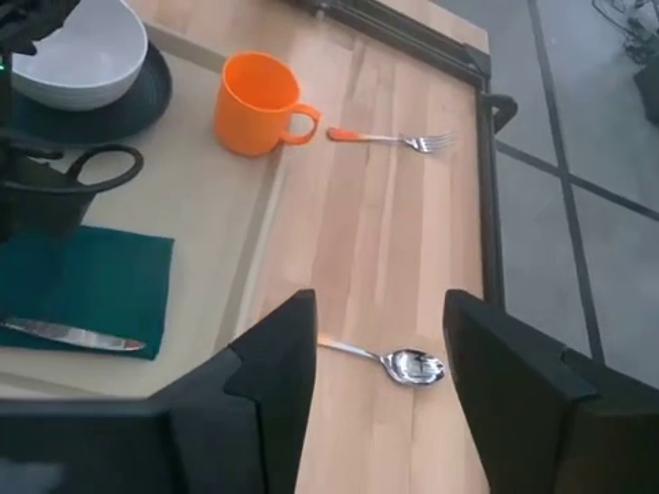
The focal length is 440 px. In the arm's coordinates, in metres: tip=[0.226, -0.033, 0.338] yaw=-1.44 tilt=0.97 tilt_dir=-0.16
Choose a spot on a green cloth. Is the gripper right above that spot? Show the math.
Green cloth: pixel (85, 281)
Spot straight below the gripper: (191, 458)
Error right in the picture ≈ -0.123 m
Error up in the picture ≈ 0.142 m
Picture right, in the arm's axes = (cos(yaw), sin(yaw)) = (cos(-1.44), sin(-1.44)) = (0.130, -0.991)
Picture up, in the arm's axes = (-sin(yaw), cos(yaw)) = (0.991, 0.130)
Move = error right × picture right + error up × picture up = -0.123 × (0.130, -0.991) + 0.142 × (0.991, 0.130) = (0.125, 0.140) m
New position = tip + move = (0.226, -0.033) + (0.125, 0.140) = (0.351, 0.107) m
Length of the move = √(0.125² + 0.140²) = 0.188 m
Lined up (within 0.02 m)? 0.188 ≥ 0.02, so no
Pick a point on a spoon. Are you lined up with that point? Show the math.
Spoon: pixel (415, 369)
Spot straight below the gripper: (191, 458)
Error right in the picture ≈ 0.227 m
Error up in the picture ≈ 0.102 m
Picture right, in the arm's axes = (cos(yaw), sin(yaw)) = (cos(-1.44), sin(-1.44)) = (0.130, -0.991)
Picture up, in the arm's axes = (-sin(yaw), cos(yaw)) = (0.991, 0.130)
Move = error right × picture right + error up × picture up = 0.227 × (0.130, -0.991) + 0.102 × (0.991, 0.130) = (0.131, -0.212) m
New position = tip + move = (0.226, -0.033) + (0.131, -0.212) = (0.357, -0.245) m
Length of the move = √(0.131² + (-0.212)²) = 0.249 m
Lined up (within 0.02 m)? 0.249 ≥ 0.02, so no
